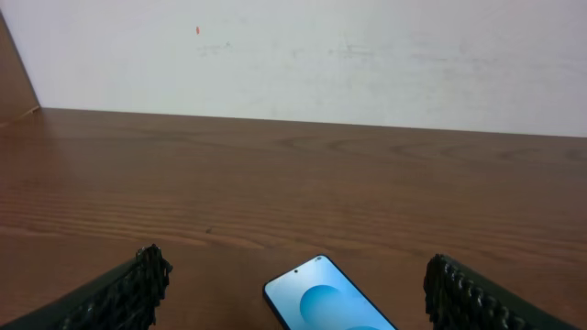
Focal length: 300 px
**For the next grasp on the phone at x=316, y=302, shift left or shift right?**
right

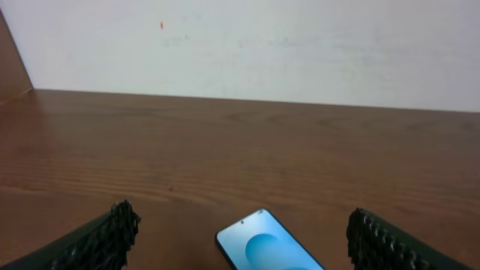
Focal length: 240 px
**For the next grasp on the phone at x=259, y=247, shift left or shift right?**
right

